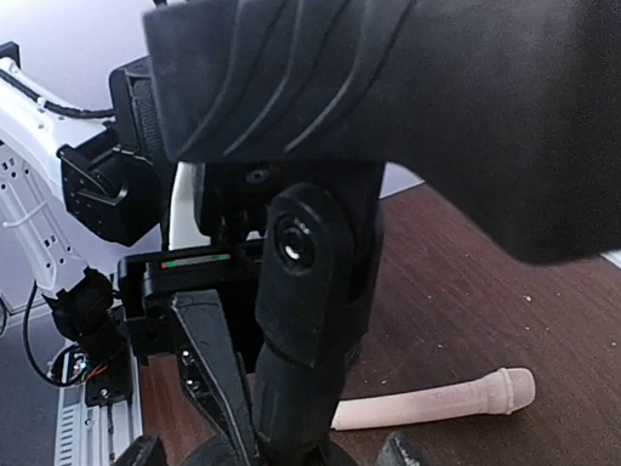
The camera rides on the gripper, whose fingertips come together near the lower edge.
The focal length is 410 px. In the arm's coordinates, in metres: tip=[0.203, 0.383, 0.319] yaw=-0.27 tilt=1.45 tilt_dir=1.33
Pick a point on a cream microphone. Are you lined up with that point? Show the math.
Cream microphone: pixel (506, 390)
Where the gripper would land if lowered straight down: below the picture
Error right in the picture ~ 0.188 m
Error up in the picture ~ 0.162 m
Picture right, in the arm's axes = (cos(yaw), sin(yaw)) = (cos(-0.27), sin(-0.27)) = (0.964, -0.267)
Picture up, in the arm's axes = (-sin(yaw), cos(yaw)) = (0.267, 0.964)
Move = error right * picture right + error up * picture up = 0.188 * (0.964, -0.267) + 0.162 * (0.267, 0.964) = (0.224, 0.106) m
Target = tip + move = (0.203, 0.383) + (0.224, 0.106) = (0.427, 0.489) m
Length of the move = sqrt(0.224**2 + 0.106**2) = 0.248 m
Lined up (within 0.02 m)? 0.248 >= 0.02, so no
